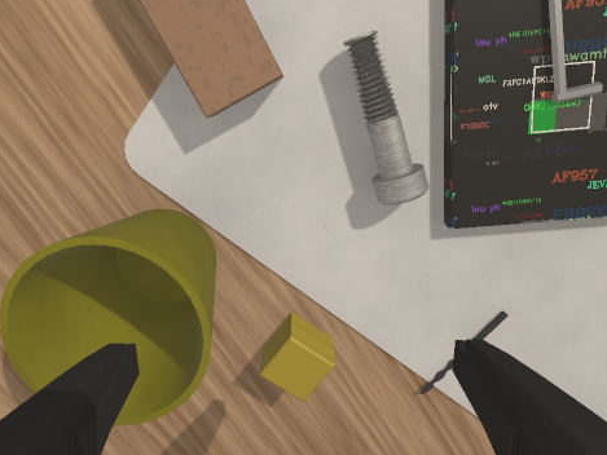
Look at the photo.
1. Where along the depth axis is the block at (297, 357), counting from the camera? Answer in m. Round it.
0.23 m.
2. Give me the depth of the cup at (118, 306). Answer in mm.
I'd estimate 231 mm.
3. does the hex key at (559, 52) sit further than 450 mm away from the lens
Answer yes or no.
no
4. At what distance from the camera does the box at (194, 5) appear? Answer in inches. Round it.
Somewhere near 7 in.
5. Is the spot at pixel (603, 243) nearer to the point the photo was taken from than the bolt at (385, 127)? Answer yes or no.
no
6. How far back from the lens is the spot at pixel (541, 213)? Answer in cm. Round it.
The camera is 23 cm from the spot at pixel (541, 213).
